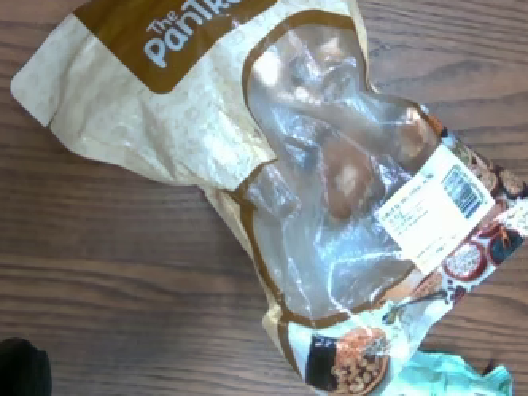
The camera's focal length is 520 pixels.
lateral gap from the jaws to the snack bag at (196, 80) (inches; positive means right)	-1.4
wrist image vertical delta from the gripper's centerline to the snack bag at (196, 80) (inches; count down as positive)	-0.8
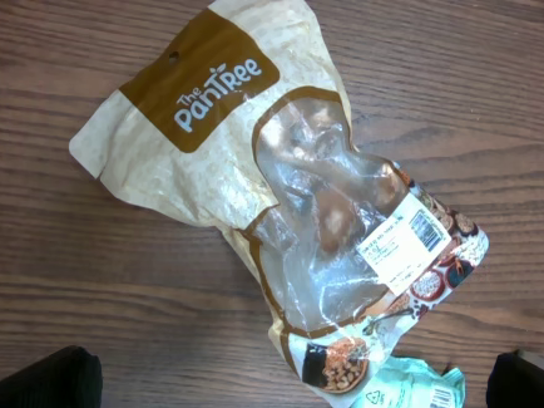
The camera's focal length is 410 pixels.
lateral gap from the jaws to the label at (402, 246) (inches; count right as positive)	2.5
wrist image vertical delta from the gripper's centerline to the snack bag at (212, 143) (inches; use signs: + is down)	-0.8
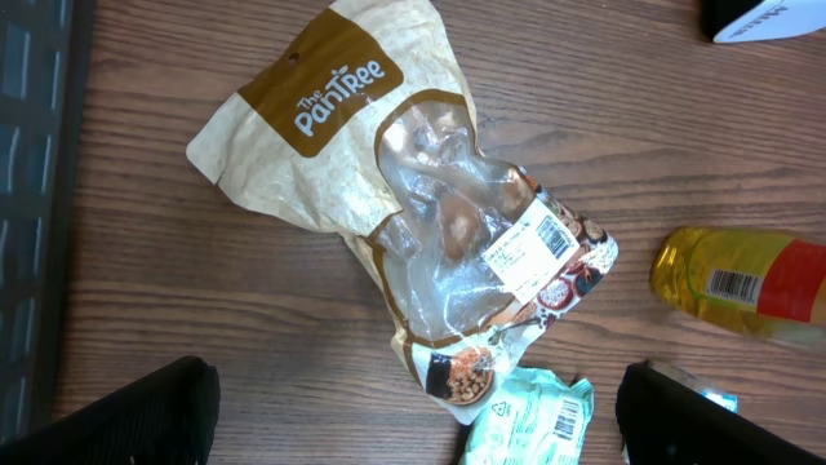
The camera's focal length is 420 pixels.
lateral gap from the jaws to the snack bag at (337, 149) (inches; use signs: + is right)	-1.4
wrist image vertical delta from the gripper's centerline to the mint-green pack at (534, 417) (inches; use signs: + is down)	5.7
